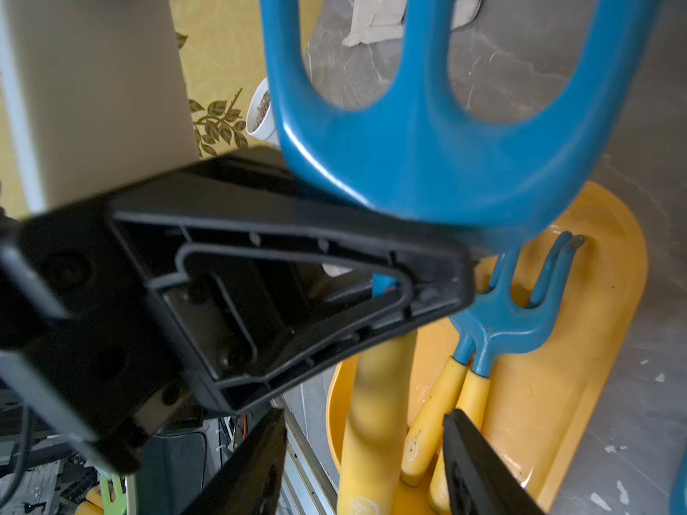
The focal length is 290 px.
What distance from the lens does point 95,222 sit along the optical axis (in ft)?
0.22

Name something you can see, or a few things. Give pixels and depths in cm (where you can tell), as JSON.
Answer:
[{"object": "yellow handle", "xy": [375, 422]}, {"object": "tray", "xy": [607, 268], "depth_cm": 18.5}]

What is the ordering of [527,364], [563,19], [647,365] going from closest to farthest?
[647,365] → [527,364] → [563,19]

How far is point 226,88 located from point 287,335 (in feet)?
2.22

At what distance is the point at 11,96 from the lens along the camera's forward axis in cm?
6.8

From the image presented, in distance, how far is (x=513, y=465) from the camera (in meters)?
0.20

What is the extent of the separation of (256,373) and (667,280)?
0.24 metres

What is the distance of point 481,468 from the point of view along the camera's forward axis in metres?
0.07

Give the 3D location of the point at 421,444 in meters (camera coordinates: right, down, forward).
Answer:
(0.063, 0.138, 0.227)

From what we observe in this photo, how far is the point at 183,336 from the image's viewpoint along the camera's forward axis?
8.1 centimetres

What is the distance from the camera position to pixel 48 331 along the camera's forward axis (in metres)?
0.07

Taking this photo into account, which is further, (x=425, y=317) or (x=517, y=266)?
(x=517, y=266)

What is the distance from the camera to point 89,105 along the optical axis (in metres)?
0.08

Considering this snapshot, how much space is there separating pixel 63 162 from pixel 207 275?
0.04 m

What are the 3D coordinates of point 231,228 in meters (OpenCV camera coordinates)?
(-0.025, -0.006, 0.066)

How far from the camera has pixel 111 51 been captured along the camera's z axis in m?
0.08

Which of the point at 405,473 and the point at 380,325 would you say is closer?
the point at 380,325

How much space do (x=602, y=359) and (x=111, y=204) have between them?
19.7cm
